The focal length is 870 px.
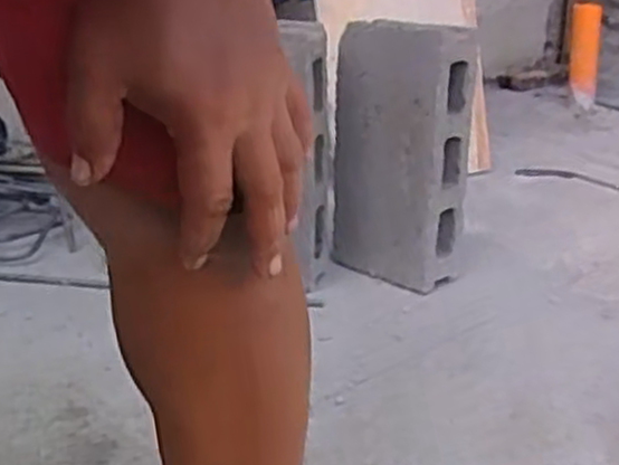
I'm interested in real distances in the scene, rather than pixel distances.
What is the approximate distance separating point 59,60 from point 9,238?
45.09 inches

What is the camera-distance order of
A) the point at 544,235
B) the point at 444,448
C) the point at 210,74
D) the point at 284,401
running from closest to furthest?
the point at 210,74
the point at 284,401
the point at 444,448
the point at 544,235

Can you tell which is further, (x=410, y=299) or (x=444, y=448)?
(x=410, y=299)

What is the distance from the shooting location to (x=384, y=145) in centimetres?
135.8

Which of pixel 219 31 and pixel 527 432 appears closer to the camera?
pixel 219 31

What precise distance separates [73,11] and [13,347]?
2.908 feet

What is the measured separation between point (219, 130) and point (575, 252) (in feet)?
4.152

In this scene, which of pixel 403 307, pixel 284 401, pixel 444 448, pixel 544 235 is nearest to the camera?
pixel 284 401

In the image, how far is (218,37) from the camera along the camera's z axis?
0.405 meters

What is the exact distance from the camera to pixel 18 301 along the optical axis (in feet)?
4.355

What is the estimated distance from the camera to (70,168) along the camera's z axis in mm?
429

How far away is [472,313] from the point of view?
135.0 cm

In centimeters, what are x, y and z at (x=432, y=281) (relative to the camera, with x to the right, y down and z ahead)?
(19.3, 7.6, 135.6)

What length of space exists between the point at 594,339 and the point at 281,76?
93.5 cm

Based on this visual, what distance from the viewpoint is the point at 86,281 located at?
1410 mm

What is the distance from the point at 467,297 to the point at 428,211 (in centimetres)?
18.4

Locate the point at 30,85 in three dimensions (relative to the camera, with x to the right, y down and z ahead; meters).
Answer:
(-0.140, -0.074, 0.455)

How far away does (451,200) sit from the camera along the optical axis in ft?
4.454

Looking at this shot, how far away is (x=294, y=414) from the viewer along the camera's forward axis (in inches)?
21.00

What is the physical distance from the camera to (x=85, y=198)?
453mm

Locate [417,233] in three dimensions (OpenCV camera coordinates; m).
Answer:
(0.163, 0.001, 1.313)

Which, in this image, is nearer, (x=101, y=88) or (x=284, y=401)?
(x=101, y=88)

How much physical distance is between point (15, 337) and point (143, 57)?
92.9 cm
